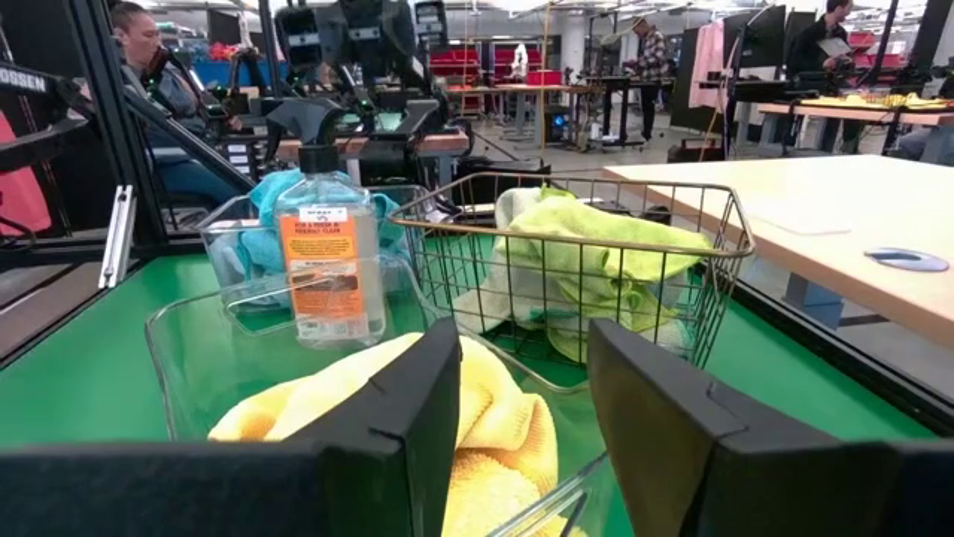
What would the small bottle measure tip to tip?
18.1 cm
Let's figure out how wide the small bottle is.
7.9 cm
Find which of the small bottle and the cloth at (710, 42) lies farther from the camera.
The cloth
